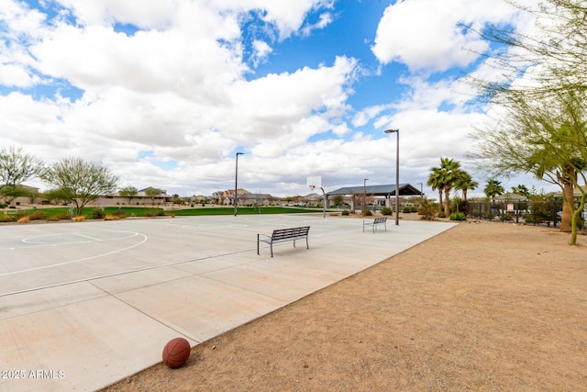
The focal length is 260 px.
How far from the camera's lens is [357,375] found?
2895mm

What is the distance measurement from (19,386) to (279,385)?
2620 mm

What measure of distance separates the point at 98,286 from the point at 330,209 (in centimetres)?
5709

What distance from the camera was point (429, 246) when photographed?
1153 centimetres

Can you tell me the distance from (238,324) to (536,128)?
40.4 ft

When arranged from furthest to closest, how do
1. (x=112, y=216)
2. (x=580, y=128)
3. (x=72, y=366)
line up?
(x=112, y=216), (x=580, y=128), (x=72, y=366)

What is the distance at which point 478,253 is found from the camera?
390 inches

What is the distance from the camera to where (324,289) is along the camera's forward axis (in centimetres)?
572

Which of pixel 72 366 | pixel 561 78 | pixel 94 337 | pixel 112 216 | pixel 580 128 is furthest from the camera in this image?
pixel 112 216

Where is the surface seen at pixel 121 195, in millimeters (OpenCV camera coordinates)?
(-49292, -263, 75562)

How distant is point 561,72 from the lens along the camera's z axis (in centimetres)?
449

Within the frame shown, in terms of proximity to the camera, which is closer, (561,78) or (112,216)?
(561,78)

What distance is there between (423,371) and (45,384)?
13.1ft

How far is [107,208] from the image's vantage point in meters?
59.5

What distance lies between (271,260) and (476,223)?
24.3 meters

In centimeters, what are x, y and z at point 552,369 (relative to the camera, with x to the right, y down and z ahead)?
(292, 195, 297)

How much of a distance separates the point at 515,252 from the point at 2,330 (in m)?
14.2

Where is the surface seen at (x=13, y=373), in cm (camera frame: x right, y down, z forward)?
(-305, 193, 287)

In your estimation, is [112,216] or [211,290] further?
[112,216]

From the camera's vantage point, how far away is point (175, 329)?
12.7 feet

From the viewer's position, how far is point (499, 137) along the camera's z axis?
489 inches

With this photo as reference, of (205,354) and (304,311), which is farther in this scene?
(304,311)

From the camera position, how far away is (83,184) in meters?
31.6
